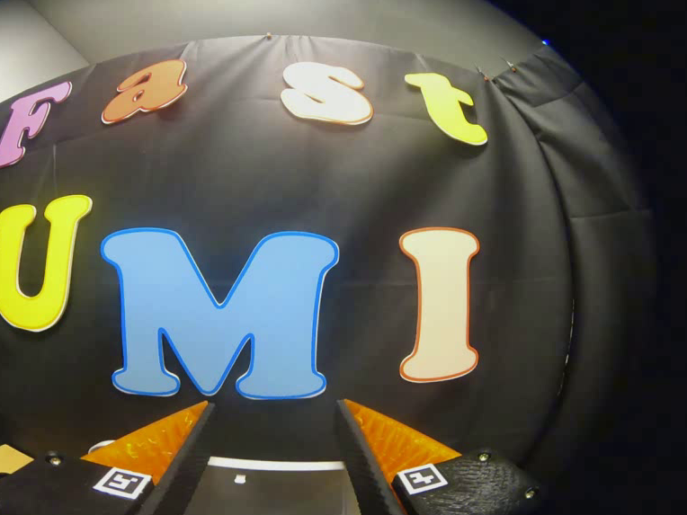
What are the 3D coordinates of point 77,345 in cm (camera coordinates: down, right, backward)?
(14.3, -38.6, -27.1)

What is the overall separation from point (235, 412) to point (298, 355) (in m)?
0.13

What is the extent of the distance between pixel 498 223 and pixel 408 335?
310 millimetres

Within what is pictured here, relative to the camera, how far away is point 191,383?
1.032 feet

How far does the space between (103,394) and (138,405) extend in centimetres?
6.3

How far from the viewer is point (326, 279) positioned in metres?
0.39

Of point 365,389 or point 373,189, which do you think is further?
point 373,189

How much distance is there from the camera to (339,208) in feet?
1.37

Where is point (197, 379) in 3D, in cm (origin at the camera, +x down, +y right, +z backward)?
(18.6, -18.8, -31.6)

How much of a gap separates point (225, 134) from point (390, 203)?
0.948 feet

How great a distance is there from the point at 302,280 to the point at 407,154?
31.2cm

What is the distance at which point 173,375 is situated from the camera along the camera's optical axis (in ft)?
1.01

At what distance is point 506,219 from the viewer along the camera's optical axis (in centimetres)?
51.6

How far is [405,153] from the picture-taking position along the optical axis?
1.548ft

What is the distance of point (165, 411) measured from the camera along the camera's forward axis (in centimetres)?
29.5

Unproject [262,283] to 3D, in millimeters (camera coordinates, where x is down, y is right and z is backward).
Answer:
(38, -105, -364)

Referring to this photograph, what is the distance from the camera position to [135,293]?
31.3cm

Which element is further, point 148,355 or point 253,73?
point 253,73

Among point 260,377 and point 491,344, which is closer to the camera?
point 260,377

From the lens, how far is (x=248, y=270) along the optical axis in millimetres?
363

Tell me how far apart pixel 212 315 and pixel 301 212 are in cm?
20.2
